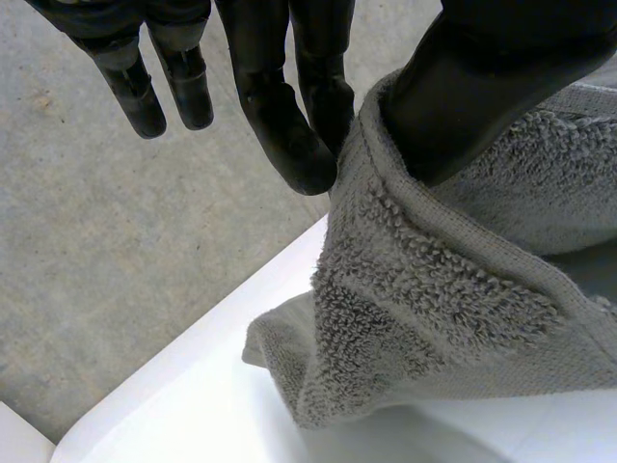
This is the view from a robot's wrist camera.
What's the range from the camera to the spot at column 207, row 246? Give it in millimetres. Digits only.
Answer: 662
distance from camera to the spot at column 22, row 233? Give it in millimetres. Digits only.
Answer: 556
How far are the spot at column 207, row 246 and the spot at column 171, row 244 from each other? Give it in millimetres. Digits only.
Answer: 61
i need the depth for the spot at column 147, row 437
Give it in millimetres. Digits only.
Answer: 413
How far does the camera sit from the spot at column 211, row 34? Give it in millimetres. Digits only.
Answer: 635
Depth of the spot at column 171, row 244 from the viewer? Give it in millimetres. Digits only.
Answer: 638
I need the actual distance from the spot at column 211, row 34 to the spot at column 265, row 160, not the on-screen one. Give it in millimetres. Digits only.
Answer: 228
